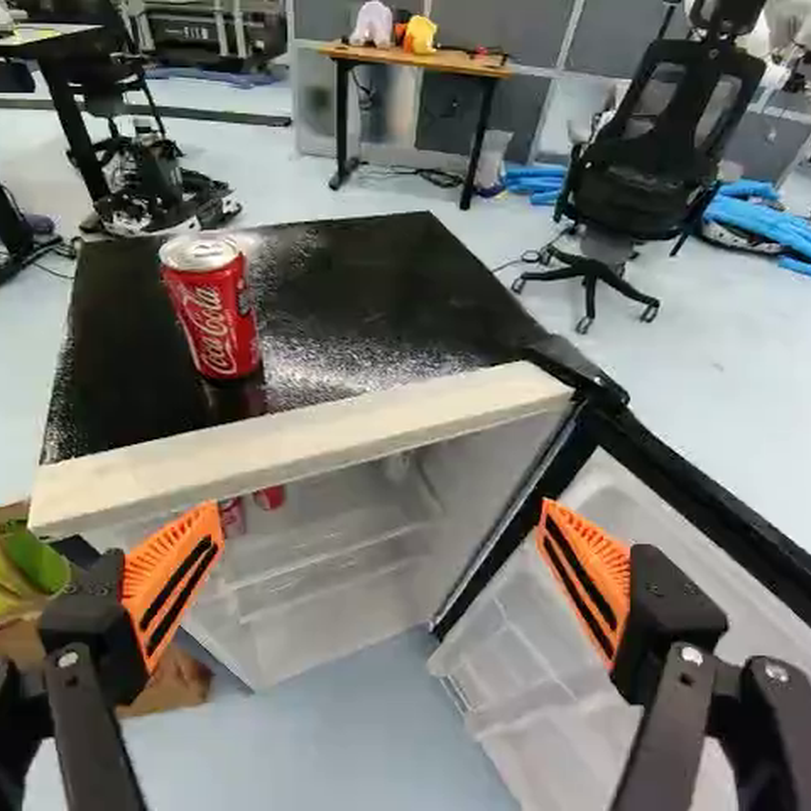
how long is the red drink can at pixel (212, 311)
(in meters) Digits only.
0.114
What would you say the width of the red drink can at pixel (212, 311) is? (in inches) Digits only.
2.2
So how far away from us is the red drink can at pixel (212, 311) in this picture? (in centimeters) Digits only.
29.9
